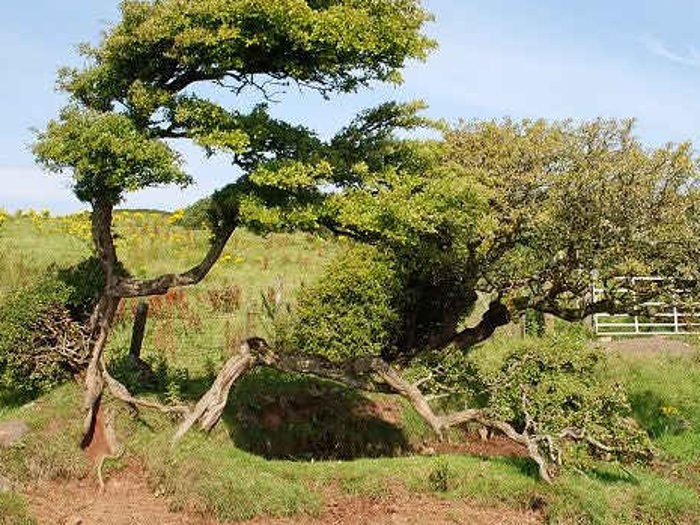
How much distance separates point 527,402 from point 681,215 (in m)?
4.00

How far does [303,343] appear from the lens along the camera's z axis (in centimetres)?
1268

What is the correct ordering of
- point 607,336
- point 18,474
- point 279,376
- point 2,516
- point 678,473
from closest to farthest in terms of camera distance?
point 2,516, point 18,474, point 678,473, point 279,376, point 607,336

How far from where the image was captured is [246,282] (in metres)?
22.7

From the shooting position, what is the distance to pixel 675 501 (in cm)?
991

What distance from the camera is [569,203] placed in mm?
12472

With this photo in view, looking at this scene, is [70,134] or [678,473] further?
[678,473]

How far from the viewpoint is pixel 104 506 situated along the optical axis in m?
9.72

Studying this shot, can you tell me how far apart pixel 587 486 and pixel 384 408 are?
16.7 feet

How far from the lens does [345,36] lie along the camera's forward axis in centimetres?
990

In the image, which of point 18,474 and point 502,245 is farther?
point 502,245

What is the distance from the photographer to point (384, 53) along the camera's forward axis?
10667 mm

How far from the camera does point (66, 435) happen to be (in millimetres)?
11117

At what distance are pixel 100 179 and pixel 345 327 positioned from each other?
4078 millimetres

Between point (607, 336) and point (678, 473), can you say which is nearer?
point (678, 473)

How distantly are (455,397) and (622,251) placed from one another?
4274mm

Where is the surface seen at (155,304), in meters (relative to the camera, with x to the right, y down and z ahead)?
(-4.48, 0.97, 18.95)

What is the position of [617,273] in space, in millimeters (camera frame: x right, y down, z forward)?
(4236, 166, 12699)

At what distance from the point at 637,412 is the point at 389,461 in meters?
6.76

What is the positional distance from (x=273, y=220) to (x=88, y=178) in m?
2.51

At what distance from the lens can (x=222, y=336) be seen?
1754cm

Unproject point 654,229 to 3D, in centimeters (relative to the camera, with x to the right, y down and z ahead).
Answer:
(472, -51, 1244)

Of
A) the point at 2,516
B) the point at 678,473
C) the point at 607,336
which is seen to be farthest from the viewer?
the point at 607,336
